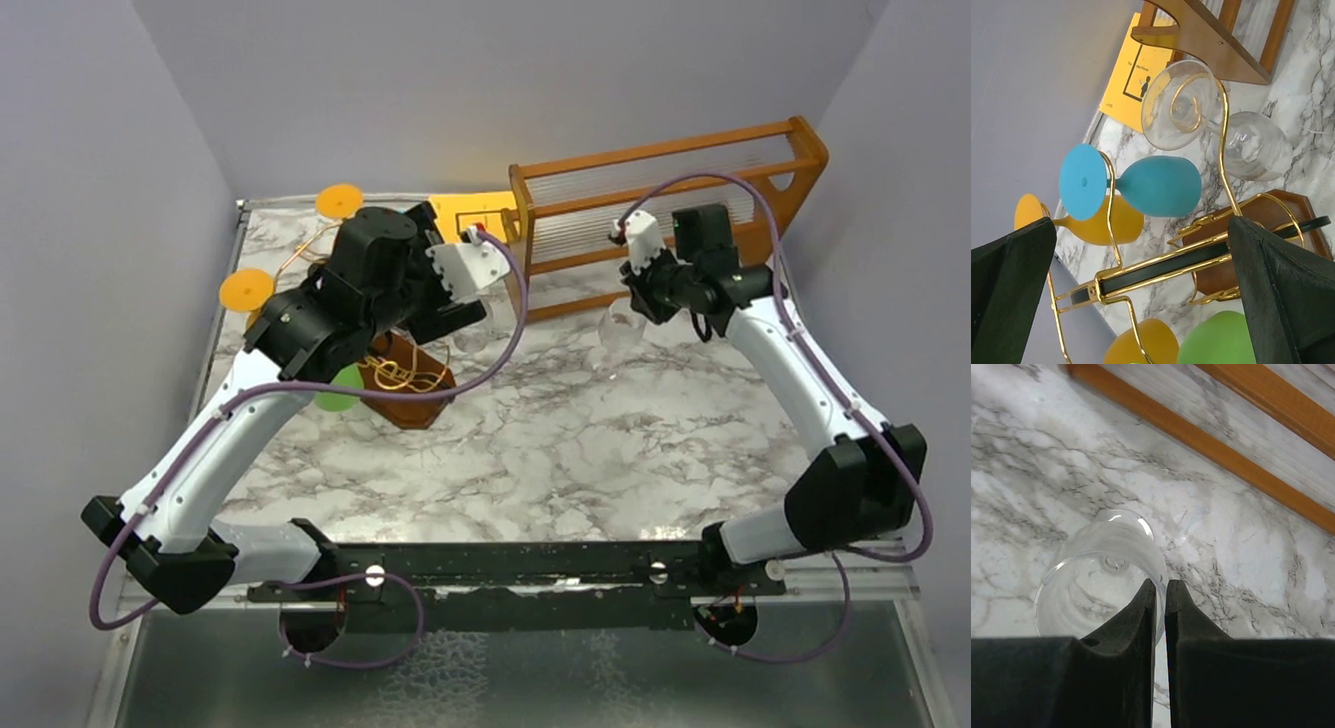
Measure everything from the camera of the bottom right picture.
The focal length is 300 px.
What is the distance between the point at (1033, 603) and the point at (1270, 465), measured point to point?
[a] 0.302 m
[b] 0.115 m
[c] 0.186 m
[a] 0.302 m
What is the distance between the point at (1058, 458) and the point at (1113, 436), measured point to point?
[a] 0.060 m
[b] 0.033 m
[a] 0.060 m
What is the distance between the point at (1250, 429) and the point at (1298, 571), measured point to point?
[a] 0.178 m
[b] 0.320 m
[a] 0.178 m
